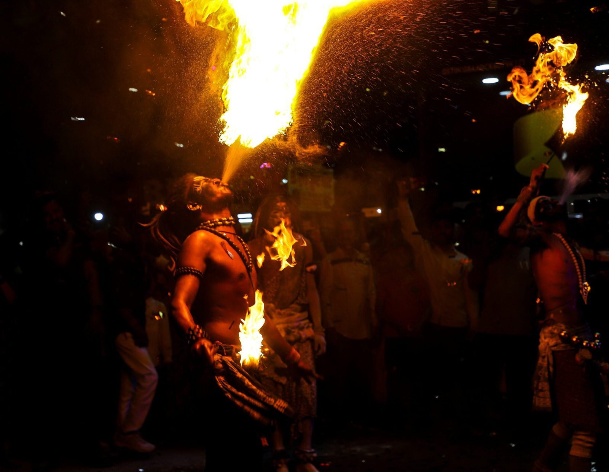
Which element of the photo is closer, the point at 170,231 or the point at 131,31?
the point at 170,231

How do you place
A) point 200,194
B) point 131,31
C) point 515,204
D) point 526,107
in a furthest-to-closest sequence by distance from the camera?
point 526,107 → point 131,31 → point 515,204 → point 200,194

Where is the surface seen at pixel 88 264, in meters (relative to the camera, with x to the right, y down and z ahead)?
(-1.97, 0.26, 5.65)

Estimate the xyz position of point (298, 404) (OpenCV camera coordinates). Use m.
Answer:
(-0.05, 1.39, 5.14)

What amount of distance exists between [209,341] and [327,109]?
7.87 meters

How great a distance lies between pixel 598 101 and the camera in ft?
33.0

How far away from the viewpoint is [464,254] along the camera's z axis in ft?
22.9

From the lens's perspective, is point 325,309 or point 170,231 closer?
point 170,231

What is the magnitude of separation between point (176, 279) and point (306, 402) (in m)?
2.11

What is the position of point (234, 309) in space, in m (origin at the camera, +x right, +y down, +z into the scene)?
(-0.40, 0.43, 3.59)

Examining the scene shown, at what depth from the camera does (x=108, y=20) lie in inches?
287

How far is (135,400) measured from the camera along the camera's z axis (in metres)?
5.73

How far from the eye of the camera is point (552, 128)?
23.5 ft

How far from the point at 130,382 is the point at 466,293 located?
139 inches

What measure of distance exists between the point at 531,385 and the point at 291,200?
3.11 meters

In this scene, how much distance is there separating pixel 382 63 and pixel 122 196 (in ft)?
22.5

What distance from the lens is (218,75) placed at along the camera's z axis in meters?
4.99

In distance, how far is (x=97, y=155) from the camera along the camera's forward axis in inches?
355

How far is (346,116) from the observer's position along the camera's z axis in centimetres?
1227

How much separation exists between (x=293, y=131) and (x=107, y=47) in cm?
353

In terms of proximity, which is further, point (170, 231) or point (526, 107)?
point (526, 107)

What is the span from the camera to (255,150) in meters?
5.75

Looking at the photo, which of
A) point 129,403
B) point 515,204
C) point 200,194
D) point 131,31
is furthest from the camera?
point 131,31
